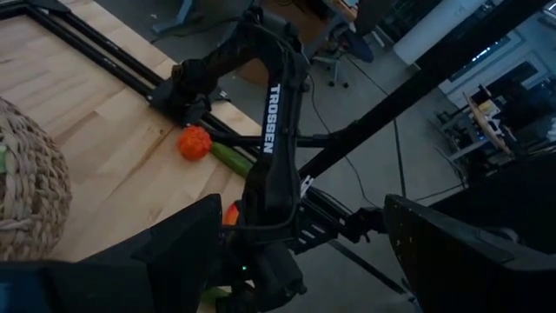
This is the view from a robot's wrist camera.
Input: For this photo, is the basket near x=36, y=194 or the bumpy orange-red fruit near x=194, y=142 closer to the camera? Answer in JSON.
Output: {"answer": "basket"}
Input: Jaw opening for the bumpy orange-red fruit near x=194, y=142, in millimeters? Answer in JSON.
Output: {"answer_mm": 73}
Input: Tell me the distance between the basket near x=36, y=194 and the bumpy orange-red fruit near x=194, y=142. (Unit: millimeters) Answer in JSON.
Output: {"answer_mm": 363}
